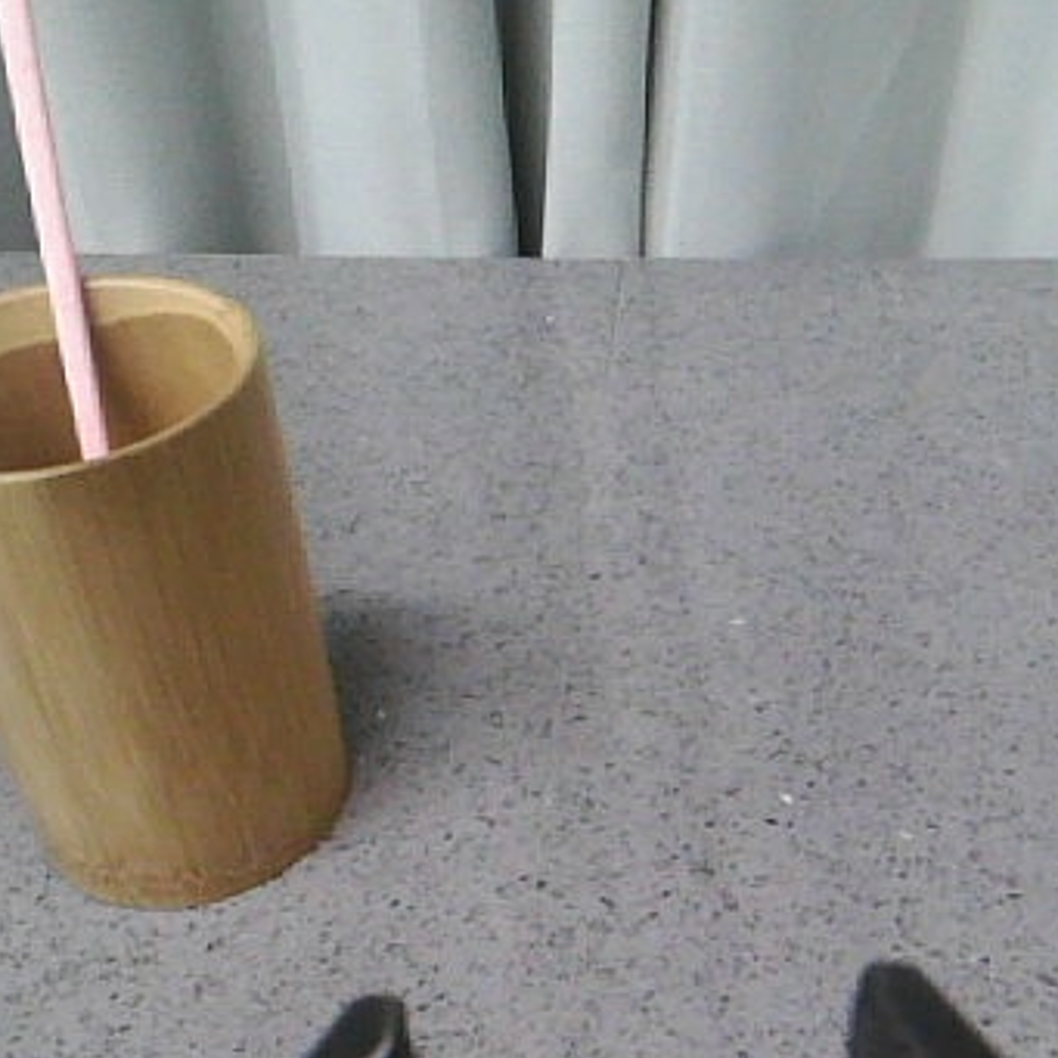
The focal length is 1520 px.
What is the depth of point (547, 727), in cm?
42.1
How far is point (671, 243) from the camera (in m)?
0.625
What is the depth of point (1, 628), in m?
0.312
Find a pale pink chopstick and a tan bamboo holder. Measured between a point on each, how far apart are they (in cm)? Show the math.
Pale pink chopstick: at (20, 63), depth ≈ 31.7 cm
Tan bamboo holder: at (122, 597), depth ≈ 30.8 cm
Difference in the image plane ≈ 11.2 cm
Depth difference = 31.7 - 30.8 = 0.9 cm
Total distance = sqrt(difference in the image plane^2 + depth difference^2) = sqrt(11.2^2 + 0.9^2) = 11.2 cm
